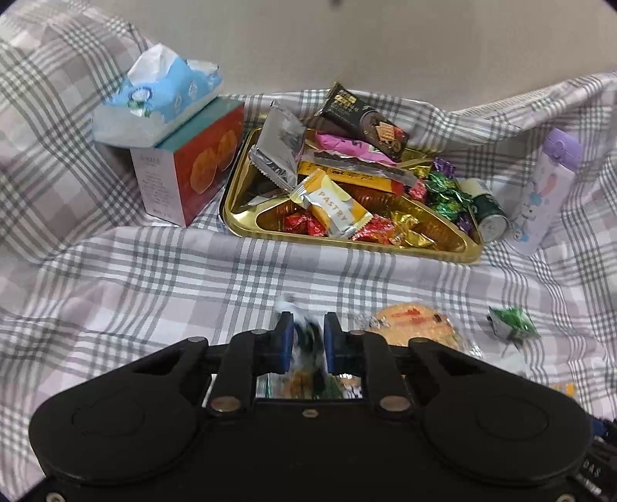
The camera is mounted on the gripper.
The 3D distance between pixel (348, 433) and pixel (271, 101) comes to 38 cm.
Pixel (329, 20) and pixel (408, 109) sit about 17 cm from each other.
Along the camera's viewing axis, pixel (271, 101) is 34 cm out.
